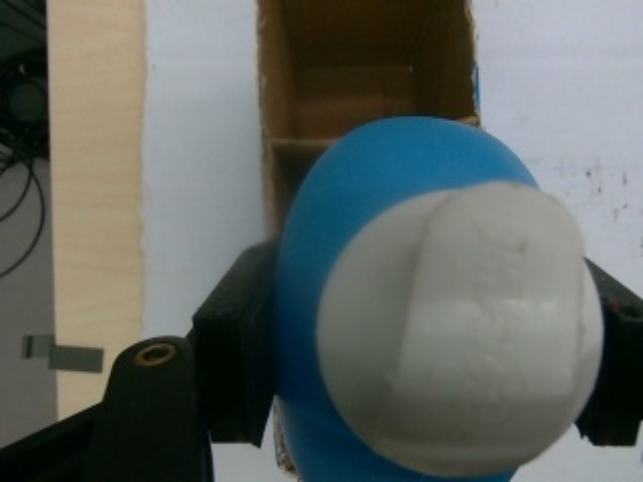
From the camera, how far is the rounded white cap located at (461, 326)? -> 5.5 centimetres
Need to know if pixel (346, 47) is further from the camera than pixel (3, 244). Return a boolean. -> false
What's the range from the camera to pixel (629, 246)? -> 34.3 centimetres
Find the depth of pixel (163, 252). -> 38.1 centimetres
